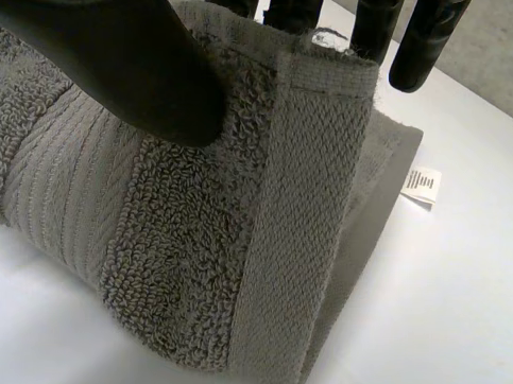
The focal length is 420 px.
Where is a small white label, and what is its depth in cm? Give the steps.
Pixel: (422, 184)
Edge pixels: (405, 178), (438, 191)
Size in the image = sqrt((438 - 405)^2 + (191 - 178)^2) = 35 px
True size: about 2.7 cm
Depth = focal length * true size / size in the image = 420 * 2.7 / 35 = 32.4 cm
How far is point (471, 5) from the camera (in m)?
0.570
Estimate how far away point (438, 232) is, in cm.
27.1
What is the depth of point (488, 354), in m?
0.211
